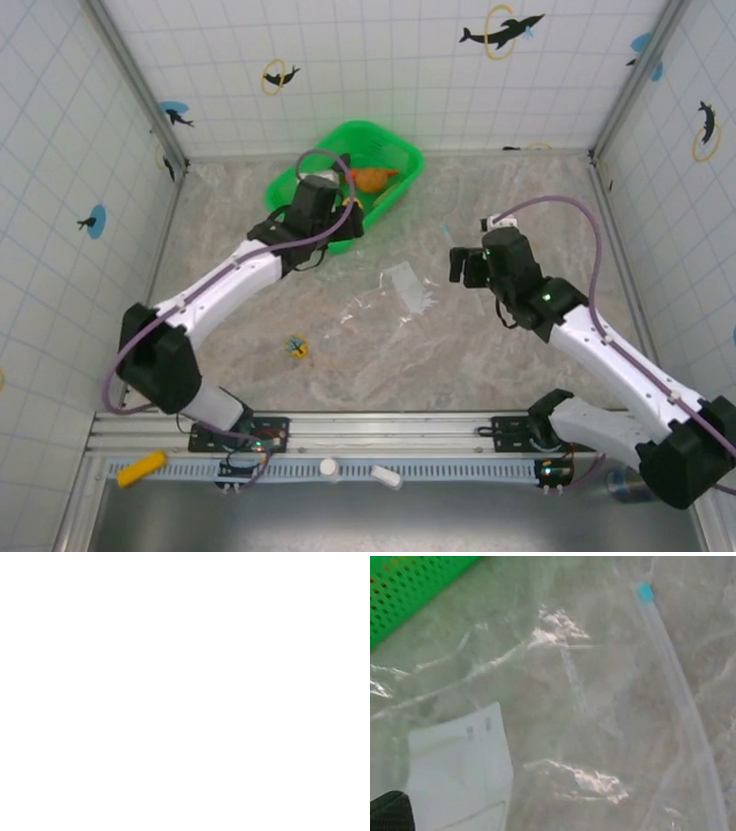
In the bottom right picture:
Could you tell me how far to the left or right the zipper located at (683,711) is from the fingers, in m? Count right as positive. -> 0.048
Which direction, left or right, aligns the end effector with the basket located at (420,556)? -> left
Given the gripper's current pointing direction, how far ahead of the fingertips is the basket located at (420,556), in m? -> 0.272
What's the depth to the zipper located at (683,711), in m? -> 0.307
